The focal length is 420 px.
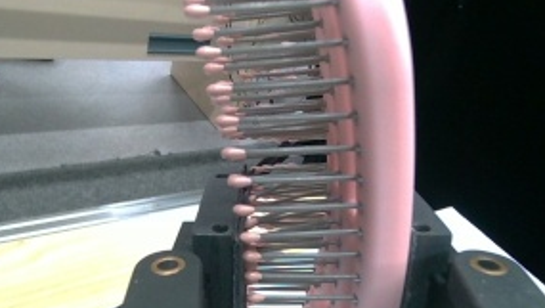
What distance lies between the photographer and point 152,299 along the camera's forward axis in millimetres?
64

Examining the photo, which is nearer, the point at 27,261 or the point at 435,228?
the point at 435,228

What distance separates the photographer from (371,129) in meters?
0.068

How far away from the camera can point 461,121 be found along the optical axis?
1310 millimetres

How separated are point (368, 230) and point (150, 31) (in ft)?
4.421

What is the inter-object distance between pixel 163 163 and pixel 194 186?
149 mm

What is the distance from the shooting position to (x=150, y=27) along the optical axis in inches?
50.80

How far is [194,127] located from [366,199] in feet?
5.499

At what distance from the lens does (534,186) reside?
1.114 m

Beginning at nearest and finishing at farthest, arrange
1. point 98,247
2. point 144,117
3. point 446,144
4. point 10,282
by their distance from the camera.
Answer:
point 10,282 < point 98,247 < point 446,144 < point 144,117

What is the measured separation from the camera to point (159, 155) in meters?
1.488

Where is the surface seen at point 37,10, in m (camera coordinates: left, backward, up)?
(0.626, -1.097, 0.381)

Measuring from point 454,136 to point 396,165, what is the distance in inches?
54.58

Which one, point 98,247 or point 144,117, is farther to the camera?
point 144,117

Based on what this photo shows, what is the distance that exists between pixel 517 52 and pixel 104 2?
3.756ft

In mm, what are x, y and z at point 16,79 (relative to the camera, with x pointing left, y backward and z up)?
(1035, -1650, 301)

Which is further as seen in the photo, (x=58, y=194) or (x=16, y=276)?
(x=58, y=194)

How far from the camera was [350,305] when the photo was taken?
0.080m

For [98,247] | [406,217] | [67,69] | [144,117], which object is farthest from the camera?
[67,69]

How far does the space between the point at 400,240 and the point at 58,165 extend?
1.416 m

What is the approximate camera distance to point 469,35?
4.209 ft

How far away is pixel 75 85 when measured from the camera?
1730 millimetres

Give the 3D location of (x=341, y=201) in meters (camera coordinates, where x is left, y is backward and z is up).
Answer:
(-0.013, -0.077, -0.009)
